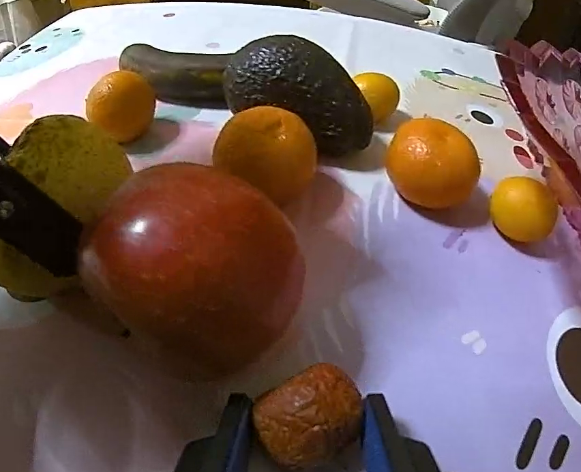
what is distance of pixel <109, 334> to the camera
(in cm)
Roughly 14.2cm.

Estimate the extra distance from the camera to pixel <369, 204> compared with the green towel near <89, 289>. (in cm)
No green towel in view.

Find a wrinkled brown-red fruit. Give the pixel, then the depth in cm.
<307, 424>, 10.1cm

